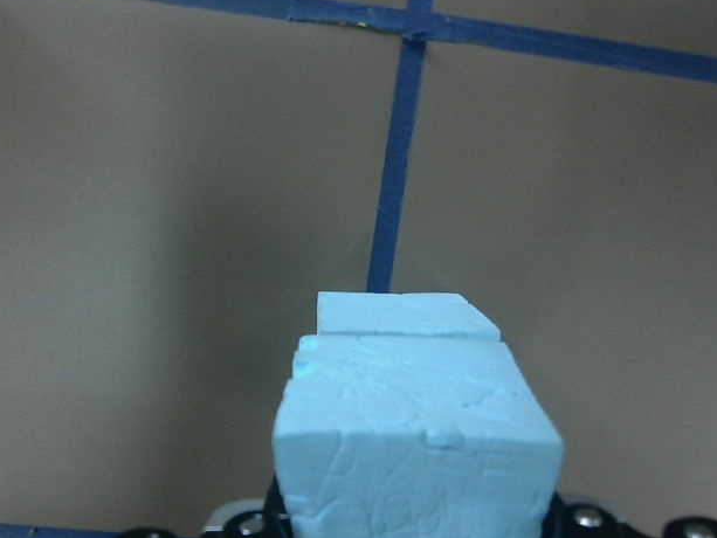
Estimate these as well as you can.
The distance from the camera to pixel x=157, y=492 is 0.243 m.
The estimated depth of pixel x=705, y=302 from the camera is 0.239 m.
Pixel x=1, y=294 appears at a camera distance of 0.225 m.
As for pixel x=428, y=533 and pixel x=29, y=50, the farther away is pixel x=29, y=50.
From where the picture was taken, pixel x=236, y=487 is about 0.244 m away.
